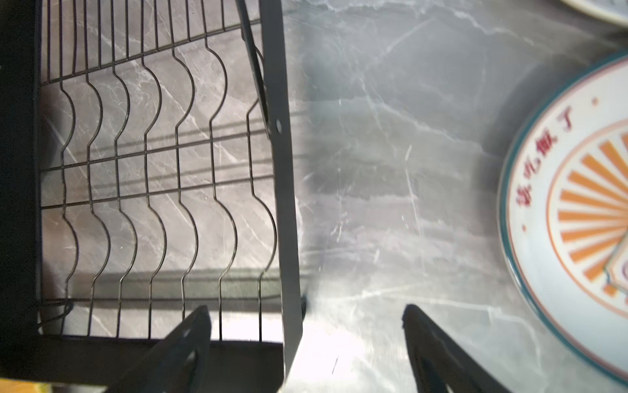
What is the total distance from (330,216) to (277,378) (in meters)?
0.112

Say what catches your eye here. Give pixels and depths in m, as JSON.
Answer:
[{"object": "sunburst plate", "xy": [544, 170], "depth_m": 0.155}]

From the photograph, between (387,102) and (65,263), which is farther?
(65,263)

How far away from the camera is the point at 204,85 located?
223mm

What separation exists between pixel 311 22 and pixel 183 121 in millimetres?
155

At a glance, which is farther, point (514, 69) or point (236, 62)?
point (236, 62)

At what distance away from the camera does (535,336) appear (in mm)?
161

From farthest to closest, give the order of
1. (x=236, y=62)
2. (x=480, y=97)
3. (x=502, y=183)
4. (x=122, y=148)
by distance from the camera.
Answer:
(x=122, y=148), (x=236, y=62), (x=480, y=97), (x=502, y=183)

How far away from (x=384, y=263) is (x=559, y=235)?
0.397 feet

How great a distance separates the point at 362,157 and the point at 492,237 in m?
0.114

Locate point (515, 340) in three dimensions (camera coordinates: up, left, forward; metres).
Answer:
(-0.102, -0.155, 0.163)

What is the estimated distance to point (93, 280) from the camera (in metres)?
0.247

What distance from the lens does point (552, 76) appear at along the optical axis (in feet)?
0.537

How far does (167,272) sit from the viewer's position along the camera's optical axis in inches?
8.91

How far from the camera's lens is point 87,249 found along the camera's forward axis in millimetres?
250

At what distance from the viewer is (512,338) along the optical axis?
0.536ft

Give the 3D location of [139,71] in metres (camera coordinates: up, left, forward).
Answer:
(0.123, 0.184, 0.241)

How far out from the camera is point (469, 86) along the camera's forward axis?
0.175 metres
